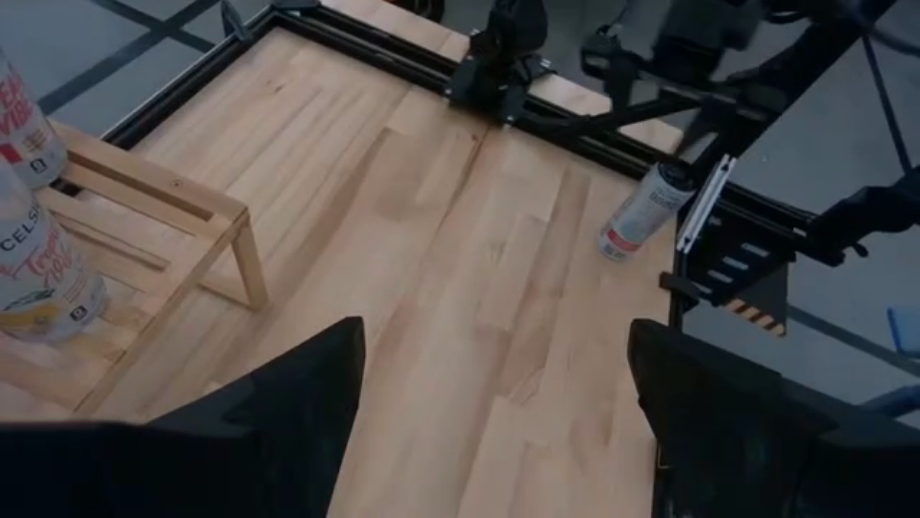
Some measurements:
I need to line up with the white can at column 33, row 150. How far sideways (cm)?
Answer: left by 30.8
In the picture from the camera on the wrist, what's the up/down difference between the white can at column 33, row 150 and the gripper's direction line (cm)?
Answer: up by 2.0
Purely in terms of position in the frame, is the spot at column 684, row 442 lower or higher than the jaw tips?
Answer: lower
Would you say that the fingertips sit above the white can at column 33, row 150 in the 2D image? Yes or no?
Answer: no
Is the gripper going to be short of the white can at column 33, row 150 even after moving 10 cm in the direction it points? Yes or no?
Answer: yes
